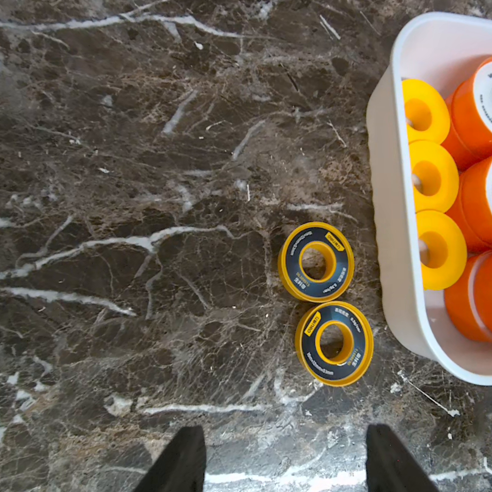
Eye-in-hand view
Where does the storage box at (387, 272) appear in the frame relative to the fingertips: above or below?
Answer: above
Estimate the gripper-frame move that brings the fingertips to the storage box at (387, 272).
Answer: right 7.8 centimetres, then down 2.8 centimetres, then forward 14.7 centimetres
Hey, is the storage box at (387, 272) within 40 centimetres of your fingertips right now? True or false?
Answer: true
